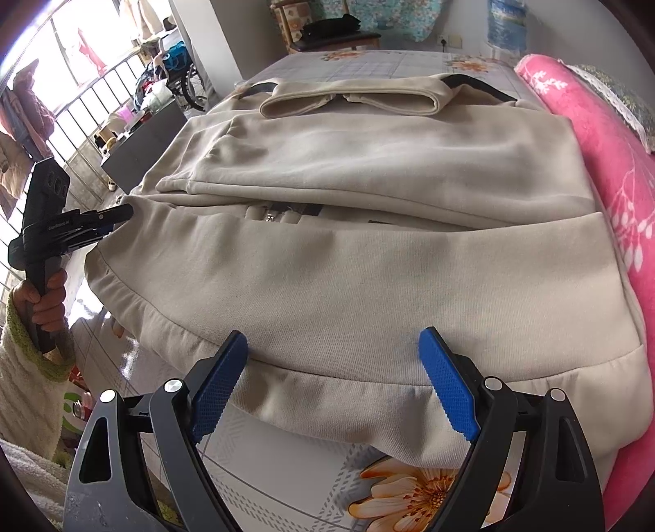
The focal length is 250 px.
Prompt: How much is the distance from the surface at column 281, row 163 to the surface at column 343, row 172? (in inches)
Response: ~2.9 in.

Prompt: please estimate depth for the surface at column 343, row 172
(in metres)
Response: ~0.156 m.

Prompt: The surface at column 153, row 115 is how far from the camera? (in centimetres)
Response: ~88.7 cm.

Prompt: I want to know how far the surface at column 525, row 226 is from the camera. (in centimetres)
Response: ~11.1 cm.

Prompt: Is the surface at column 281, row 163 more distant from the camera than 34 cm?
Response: No.

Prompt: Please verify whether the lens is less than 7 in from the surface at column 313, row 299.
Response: Yes.

